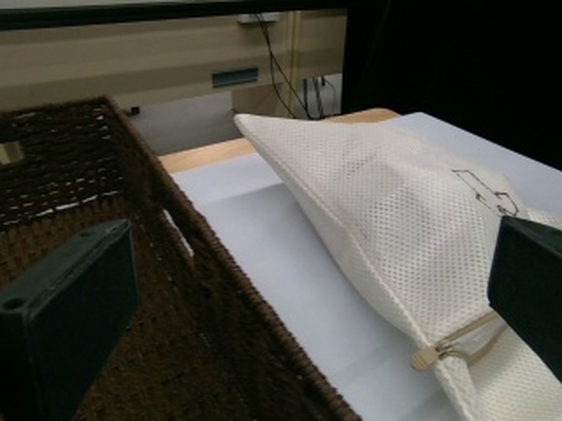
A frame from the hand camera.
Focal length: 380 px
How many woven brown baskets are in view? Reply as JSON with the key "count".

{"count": 1}

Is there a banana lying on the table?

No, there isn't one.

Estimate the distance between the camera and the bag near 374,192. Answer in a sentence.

The bag near 374,192 sits 31.2 cm from the camera.

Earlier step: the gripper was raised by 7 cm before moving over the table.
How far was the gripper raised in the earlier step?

The gripper was raised by 7 cm.

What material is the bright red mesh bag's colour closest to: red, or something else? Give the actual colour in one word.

White

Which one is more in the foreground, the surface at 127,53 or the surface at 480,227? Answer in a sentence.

Between the surface at 127,53 and the surface at 480,227, the lens is nearest to the surface at 480,227.

